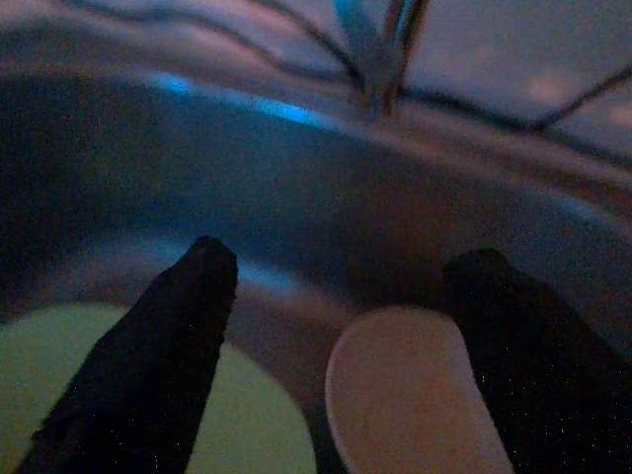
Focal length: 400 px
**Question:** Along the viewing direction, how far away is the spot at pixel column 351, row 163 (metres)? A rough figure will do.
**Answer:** 0.31 m

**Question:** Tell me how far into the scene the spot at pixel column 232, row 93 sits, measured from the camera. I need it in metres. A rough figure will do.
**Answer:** 0.31 m

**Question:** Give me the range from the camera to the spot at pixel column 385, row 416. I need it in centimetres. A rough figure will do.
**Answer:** 30 cm

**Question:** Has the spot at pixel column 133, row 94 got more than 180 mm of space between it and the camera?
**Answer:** Yep

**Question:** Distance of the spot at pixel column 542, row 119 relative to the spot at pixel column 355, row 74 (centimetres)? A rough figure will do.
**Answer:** 17 cm

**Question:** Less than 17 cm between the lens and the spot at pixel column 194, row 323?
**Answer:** Yep

